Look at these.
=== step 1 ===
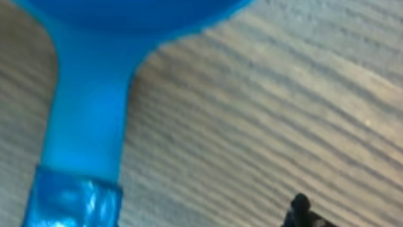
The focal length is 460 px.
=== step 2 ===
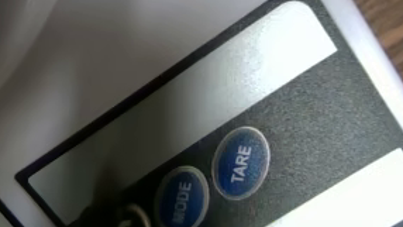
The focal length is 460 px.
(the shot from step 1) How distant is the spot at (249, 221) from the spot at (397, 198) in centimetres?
5.3 cm
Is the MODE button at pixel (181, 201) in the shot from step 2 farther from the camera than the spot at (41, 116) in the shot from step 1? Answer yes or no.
no
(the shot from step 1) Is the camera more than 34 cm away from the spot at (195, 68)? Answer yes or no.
no
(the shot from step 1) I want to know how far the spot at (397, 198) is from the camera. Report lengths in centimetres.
18.2 cm
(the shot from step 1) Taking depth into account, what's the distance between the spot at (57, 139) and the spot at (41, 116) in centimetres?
5.4 cm
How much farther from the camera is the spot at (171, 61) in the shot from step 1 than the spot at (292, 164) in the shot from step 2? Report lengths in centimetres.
5.9 cm
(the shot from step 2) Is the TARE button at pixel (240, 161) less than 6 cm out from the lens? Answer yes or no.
no
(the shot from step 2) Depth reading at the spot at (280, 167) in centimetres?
9.7 cm
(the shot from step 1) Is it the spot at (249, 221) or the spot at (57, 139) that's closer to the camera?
the spot at (57, 139)
